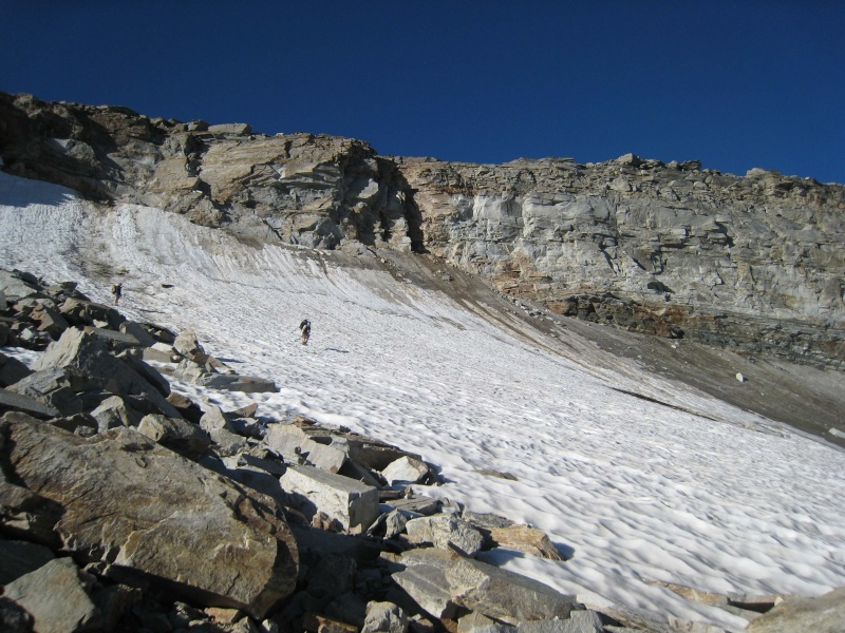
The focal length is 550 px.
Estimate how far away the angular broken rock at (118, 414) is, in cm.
406.6
